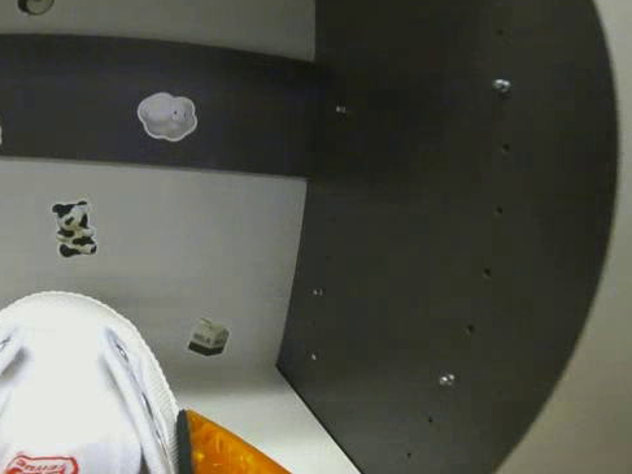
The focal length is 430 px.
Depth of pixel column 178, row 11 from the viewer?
10.9 inches.
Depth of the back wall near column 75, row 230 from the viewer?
11.3 inches.
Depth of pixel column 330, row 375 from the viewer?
11.8 inches.
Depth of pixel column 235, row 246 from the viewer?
13.7 inches.
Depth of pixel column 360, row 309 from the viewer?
10.7 inches.
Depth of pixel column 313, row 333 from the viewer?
13.0 inches.
